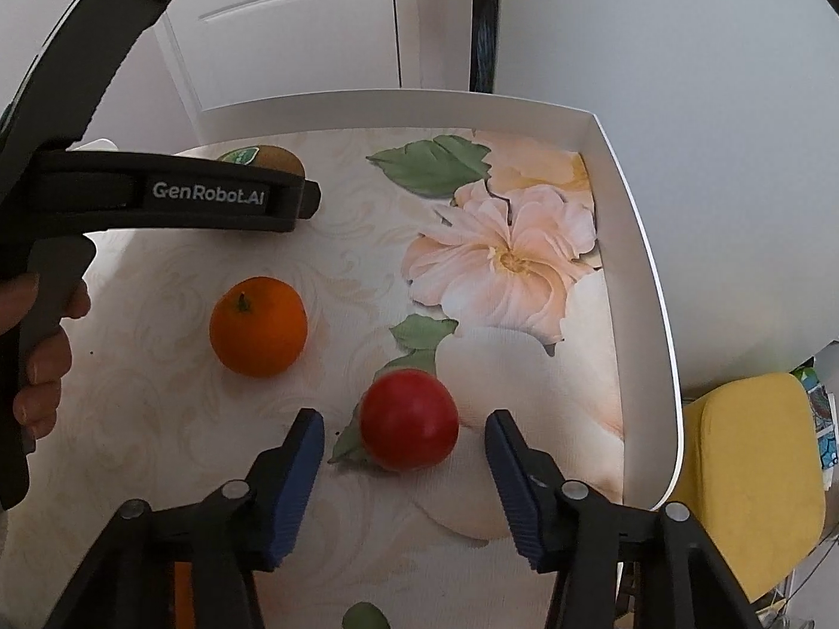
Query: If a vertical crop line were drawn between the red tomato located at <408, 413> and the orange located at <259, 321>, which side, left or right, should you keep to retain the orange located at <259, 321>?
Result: left
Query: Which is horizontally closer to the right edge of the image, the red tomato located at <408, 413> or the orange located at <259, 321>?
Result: the red tomato
